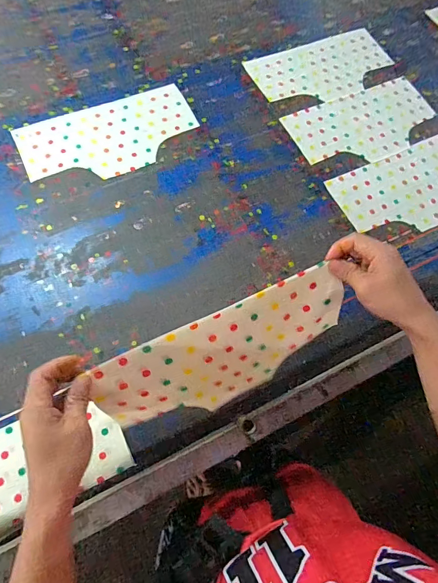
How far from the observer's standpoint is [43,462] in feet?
1.088

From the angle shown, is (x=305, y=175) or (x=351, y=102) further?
(x=351, y=102)

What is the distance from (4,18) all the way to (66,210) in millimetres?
516

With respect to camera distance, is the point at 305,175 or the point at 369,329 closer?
the point at 369,329

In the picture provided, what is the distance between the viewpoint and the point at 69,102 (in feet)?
2.301

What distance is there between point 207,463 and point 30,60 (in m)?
0.830

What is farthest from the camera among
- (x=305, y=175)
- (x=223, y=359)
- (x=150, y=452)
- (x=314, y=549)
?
(x=305, y=175)

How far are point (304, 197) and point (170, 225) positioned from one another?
0.251 meters

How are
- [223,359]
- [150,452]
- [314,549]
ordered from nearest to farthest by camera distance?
[314,549] → [223,359] → [150,452]

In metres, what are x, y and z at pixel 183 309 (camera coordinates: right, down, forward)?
(-0.055, 0.029, 0.569)

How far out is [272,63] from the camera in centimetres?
77.9

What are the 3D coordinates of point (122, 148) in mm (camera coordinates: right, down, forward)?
(-178, -266, 669)

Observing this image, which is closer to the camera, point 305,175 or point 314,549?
point 314,549

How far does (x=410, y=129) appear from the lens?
732mm

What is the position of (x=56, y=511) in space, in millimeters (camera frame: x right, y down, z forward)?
(-146, 198, 325)

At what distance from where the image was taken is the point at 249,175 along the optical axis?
2.183 ft

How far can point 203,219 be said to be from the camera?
24.54 inches

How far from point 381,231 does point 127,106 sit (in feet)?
1.761

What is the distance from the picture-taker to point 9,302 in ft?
1.788

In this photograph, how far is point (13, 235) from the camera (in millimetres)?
587

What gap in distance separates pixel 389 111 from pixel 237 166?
0.357 metres

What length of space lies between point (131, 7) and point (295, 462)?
3.377 ft

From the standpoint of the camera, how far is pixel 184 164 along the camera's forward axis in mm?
663
